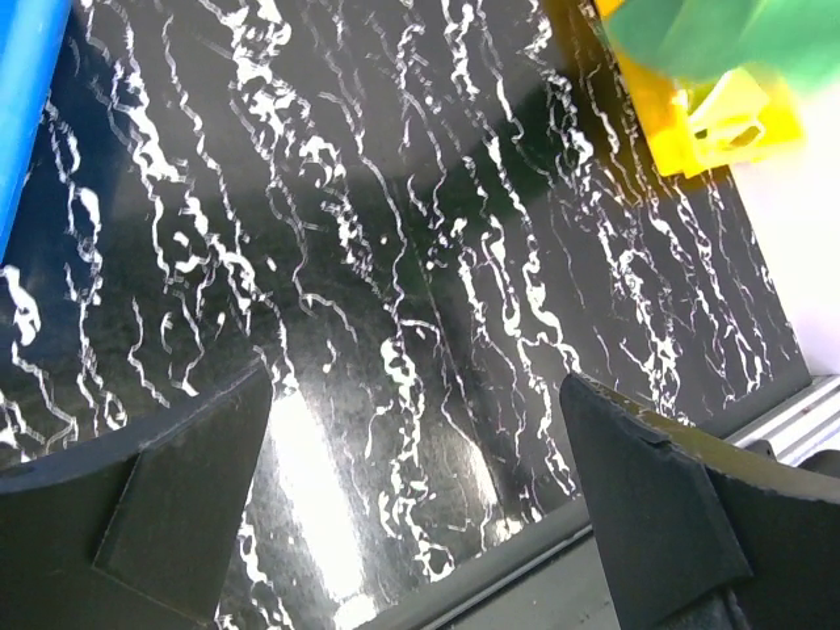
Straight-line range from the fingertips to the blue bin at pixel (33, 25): 402 mm.
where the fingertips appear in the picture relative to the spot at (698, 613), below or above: Above.
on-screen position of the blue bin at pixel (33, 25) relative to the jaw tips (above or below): Above.
